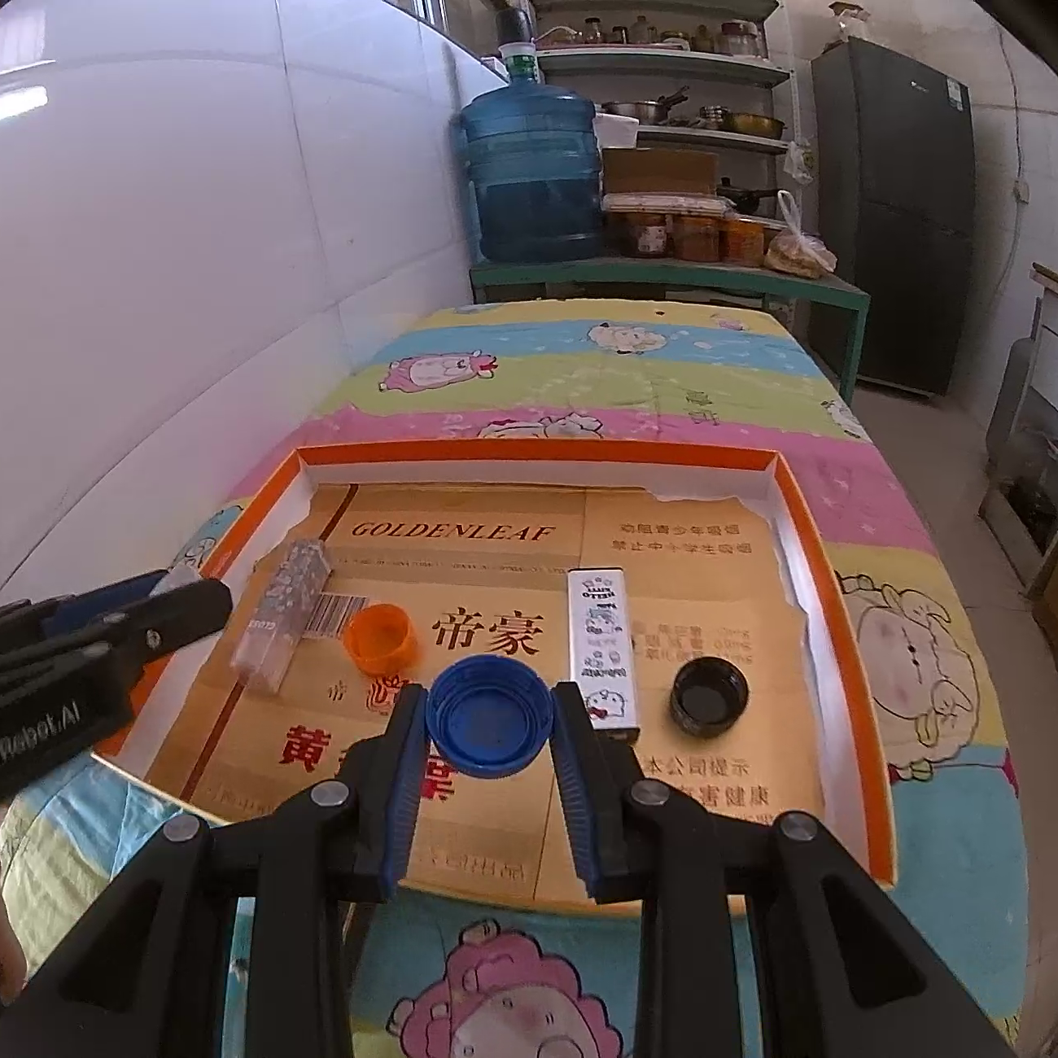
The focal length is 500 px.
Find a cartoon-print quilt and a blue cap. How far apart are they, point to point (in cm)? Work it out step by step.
Cartoon-print quilt: pixel (449, 978), depth ~ 11.8 cm
Blue cap: pixel (486, 706), depth ~ 12.0 cm
Gap across the image ~ 9.6 cm
Depth gap = 12.0 - 11.8 = 0.2 cm
Total distance = sqrt(gap across the image**2 + depth gap**2) = sqrt(9.6**2 + 0.2**2) = 9.6 cm
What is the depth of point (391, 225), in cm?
55.4
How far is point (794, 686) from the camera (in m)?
0.175
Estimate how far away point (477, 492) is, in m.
0.296
